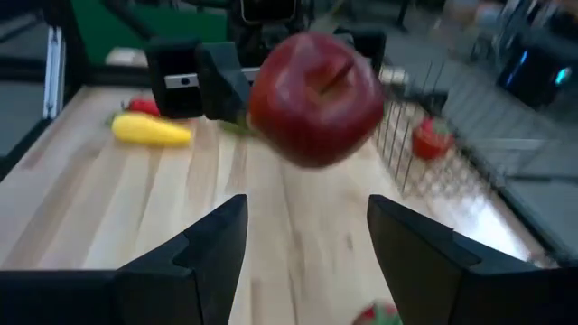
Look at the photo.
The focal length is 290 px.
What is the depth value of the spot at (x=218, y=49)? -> 20.0 cm
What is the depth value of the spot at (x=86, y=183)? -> 39.4 cm
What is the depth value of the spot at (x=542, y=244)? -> 40.8 cm
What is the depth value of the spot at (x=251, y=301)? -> 30.5 cm
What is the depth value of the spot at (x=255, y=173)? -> 45.1 cm
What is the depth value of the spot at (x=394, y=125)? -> 61.1 cm
